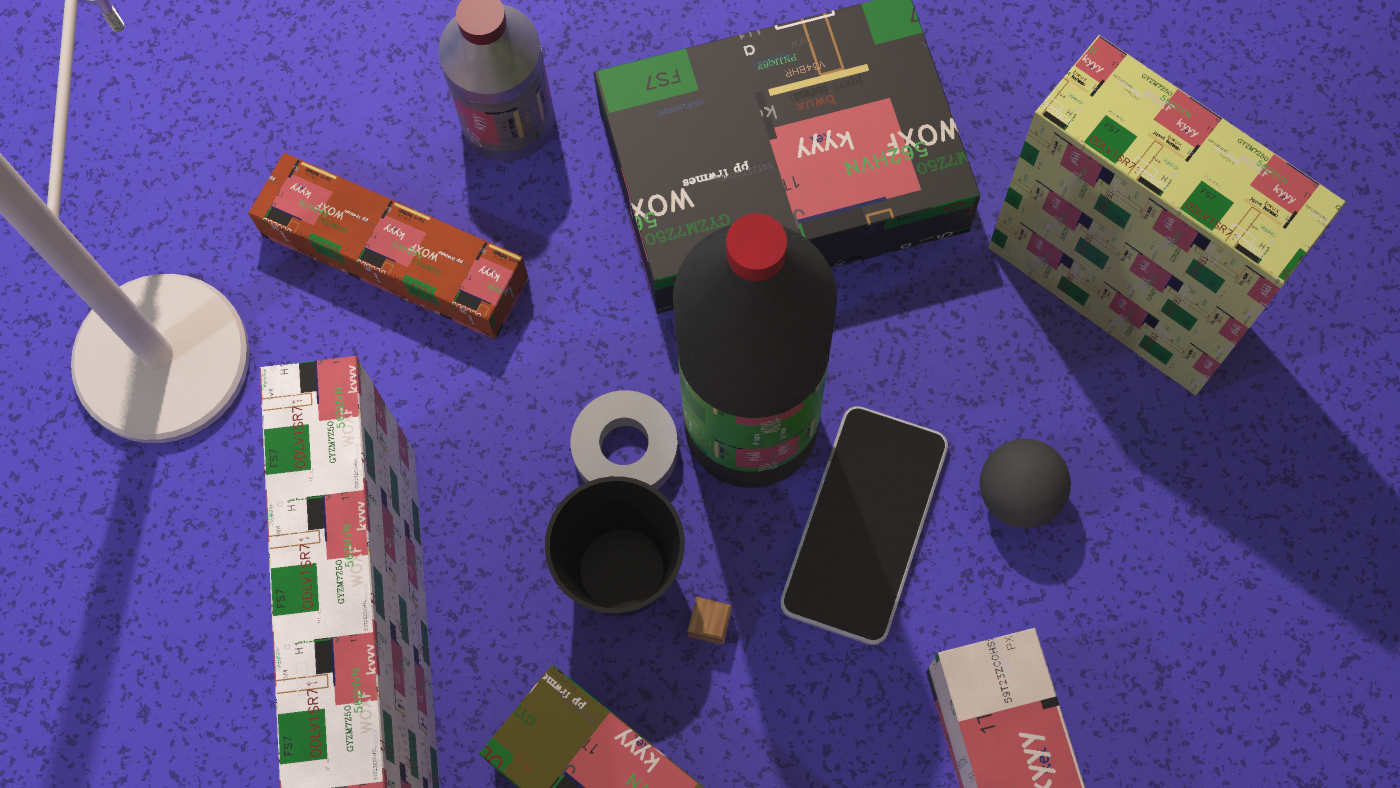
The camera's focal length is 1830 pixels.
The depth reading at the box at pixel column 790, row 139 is 119.6 cm.
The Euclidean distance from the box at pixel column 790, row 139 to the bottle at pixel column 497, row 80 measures 19.3 cm.
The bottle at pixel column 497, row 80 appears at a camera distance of 116.1 cm.
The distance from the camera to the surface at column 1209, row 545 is 117.2 cm.
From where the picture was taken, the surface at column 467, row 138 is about 125.7 cm away.
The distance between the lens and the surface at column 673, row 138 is 119.8 cm.
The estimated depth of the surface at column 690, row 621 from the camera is 114.2 cm.
